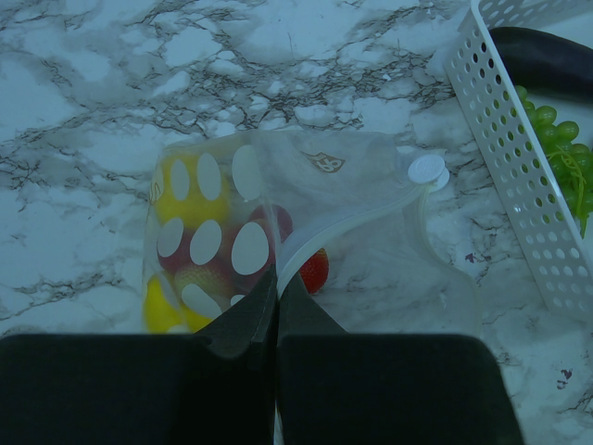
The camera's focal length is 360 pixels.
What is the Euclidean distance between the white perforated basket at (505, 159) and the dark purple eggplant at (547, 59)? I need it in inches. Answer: 3.8
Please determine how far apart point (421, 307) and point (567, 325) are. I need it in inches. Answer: 5.5
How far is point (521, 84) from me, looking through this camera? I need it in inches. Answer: 13.2
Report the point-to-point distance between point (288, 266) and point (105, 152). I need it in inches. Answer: 11.9
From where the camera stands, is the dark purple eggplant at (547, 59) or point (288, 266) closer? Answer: point (288, 266)
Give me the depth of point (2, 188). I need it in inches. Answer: 13.8
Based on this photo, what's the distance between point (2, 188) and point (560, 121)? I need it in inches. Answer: 21.8
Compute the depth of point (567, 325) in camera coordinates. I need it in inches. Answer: 13.3
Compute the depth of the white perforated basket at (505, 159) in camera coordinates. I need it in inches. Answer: 12.5
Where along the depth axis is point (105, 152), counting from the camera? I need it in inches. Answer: 14.0
